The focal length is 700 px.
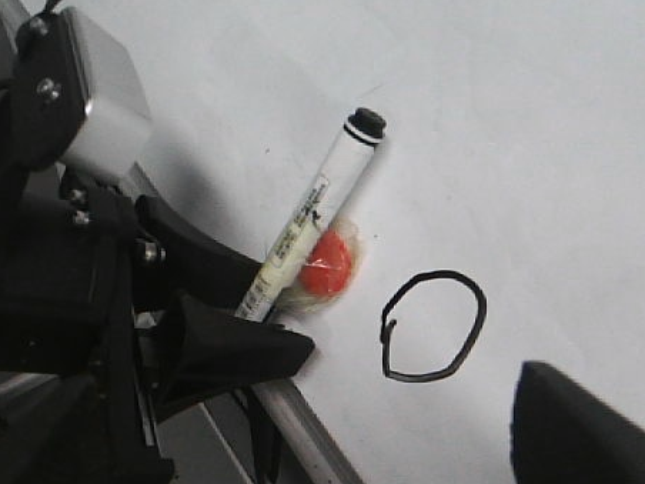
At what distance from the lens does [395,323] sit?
0.900 ft

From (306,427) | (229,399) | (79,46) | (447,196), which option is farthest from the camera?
(229,399)

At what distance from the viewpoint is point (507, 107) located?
0.240m

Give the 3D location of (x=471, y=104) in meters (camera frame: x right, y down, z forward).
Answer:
(0.053, -0.049, 0.248)

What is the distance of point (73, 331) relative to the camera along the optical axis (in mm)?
223

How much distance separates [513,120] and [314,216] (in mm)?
82

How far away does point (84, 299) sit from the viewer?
0.223 metres

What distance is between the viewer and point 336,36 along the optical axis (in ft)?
0.946

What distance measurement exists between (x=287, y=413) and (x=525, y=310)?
12.4 centimetres

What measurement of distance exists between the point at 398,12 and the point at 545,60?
0.064 m

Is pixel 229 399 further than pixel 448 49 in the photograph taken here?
Yes

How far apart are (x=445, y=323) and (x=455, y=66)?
0.094m

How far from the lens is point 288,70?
307mm

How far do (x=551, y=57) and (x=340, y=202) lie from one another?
3.59 inches

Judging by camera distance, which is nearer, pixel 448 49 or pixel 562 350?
pixel 562 350

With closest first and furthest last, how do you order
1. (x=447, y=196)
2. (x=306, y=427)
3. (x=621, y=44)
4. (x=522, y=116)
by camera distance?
1. (x=621, y=44)
2. (x=522, y=116)
3. (x=447, y=196)
4. (x=306, y=427)

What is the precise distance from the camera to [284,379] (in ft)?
1.043

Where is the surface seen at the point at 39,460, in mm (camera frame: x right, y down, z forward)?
(-35, 27, 87)

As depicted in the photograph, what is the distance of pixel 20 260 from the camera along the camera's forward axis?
217mm

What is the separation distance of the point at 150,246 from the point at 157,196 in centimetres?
12.1

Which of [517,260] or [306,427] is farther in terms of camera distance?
[306,427]

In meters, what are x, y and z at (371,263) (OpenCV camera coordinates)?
(0.020, 0.009, 0.281)

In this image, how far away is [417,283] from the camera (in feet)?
0.876
